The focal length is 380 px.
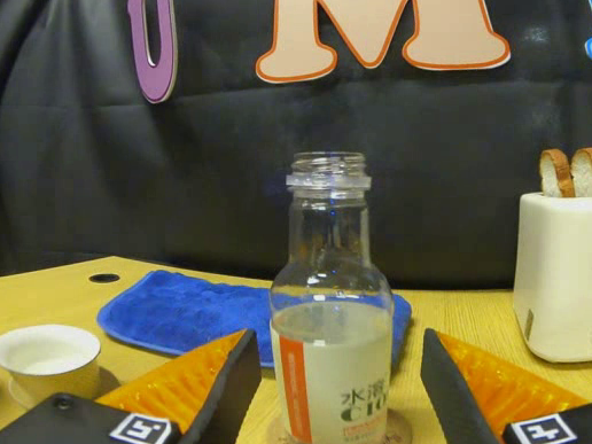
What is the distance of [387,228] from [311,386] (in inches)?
13.29

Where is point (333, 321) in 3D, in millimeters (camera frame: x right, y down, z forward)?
(14, 47, 146)

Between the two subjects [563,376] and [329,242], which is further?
[563,376]

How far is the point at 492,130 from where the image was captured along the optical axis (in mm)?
372

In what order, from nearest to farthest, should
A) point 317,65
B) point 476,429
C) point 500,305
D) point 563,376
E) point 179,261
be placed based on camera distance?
1. point 476,429
2. point 563,376
3. point 500,305
4. point 317,65
5. point 179,261

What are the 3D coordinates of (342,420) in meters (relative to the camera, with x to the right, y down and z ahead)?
(0.018, 0.111, 0.153)

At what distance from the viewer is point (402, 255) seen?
465 mm

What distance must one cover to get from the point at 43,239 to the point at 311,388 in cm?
72.0

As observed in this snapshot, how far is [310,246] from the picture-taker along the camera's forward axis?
0.157 m

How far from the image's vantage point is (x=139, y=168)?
60.4 cm

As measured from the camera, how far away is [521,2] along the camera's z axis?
310mm

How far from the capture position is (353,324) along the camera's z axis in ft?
0.479

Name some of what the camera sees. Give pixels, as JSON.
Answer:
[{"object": "water bottle", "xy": [333, 353]}]

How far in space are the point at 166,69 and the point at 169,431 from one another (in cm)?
59.5

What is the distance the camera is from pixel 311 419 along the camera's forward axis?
156 mm

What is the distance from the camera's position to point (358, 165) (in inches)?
6.09

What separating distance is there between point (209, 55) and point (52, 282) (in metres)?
0.491

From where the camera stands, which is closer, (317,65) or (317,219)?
(317,219)
